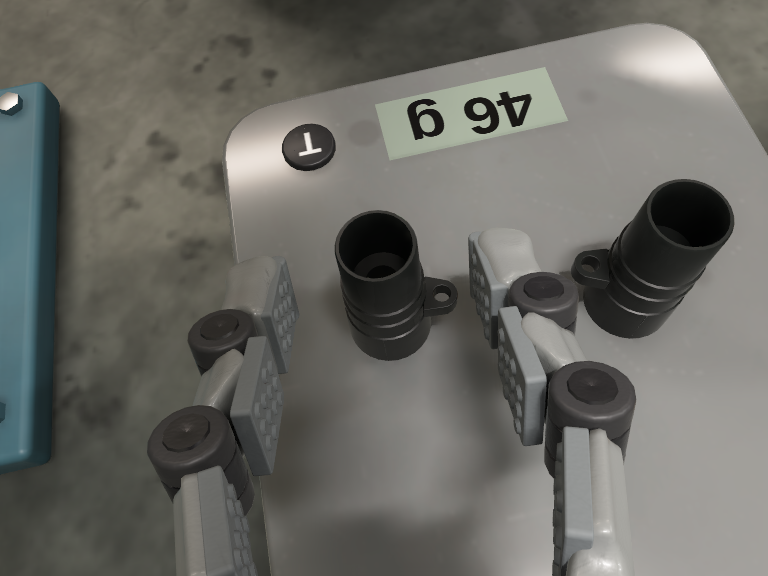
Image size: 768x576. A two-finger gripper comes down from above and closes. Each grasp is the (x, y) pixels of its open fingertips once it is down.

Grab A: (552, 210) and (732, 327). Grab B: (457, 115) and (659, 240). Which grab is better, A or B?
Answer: A

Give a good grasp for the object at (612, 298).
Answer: [[604, 211], [651, 356]]

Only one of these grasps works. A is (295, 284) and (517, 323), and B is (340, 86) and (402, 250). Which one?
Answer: A

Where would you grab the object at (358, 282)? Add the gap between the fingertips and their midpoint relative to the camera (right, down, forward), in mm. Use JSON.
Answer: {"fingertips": [[368, 382], [429, 240]], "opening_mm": 42, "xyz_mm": [4, 5, 155]}

